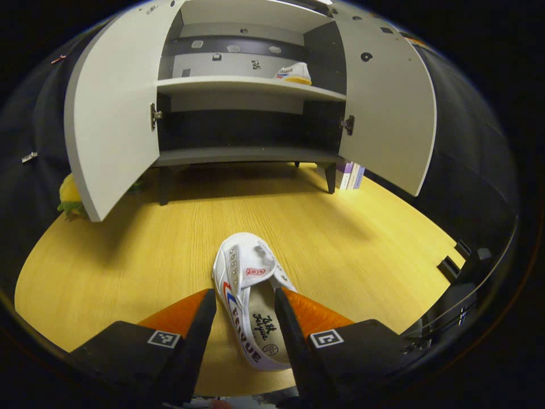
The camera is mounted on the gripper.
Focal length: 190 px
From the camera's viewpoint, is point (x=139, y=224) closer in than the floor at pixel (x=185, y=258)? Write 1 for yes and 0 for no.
0
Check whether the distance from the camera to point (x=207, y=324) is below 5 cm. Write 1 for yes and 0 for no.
0
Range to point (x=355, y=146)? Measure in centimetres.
40 cm
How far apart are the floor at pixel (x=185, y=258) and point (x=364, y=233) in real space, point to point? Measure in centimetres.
38 cm
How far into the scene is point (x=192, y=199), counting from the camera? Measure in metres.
0.44 m
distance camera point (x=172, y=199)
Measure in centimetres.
42 cm
